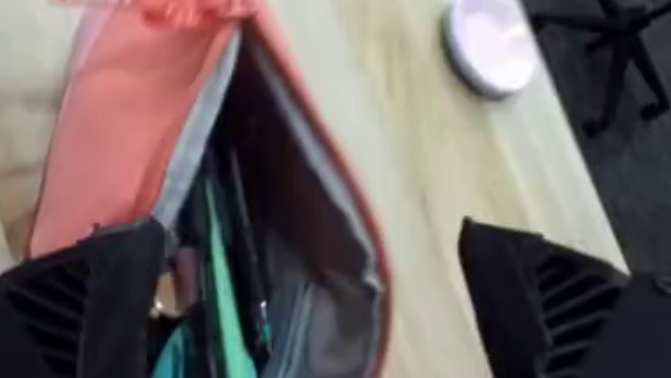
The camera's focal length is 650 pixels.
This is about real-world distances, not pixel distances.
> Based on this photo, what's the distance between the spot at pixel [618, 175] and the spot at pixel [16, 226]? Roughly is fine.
About 2160 millimeters.
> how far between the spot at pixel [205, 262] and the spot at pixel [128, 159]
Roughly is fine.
About 54 millimeters.
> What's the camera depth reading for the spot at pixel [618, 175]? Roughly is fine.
About 2146 millimeters.
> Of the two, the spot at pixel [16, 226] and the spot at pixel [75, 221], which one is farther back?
The spot at pixel [16, 226].
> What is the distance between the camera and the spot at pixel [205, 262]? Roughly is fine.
About 257 millimeters.
